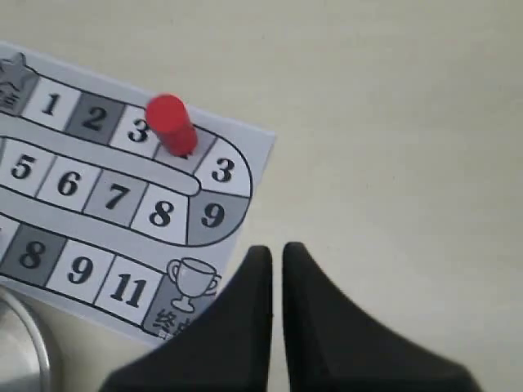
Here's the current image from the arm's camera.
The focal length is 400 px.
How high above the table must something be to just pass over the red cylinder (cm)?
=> 5.5 centimeters
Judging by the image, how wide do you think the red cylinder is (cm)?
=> 2.9 centimeters
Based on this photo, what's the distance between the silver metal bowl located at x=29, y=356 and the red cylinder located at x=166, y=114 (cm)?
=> 22.8 centimeters
